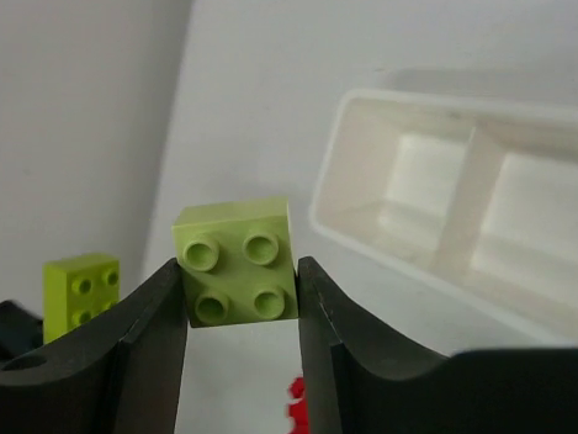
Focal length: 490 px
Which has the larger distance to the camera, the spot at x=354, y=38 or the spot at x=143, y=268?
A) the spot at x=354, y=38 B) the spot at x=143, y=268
B) the spot at x=143, y=268
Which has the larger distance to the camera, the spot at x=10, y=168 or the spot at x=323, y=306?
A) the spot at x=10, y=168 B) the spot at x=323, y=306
A) the spot at x=10, y=168
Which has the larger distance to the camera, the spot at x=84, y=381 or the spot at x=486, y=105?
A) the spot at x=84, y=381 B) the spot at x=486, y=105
B) the spot at x=486, y=105
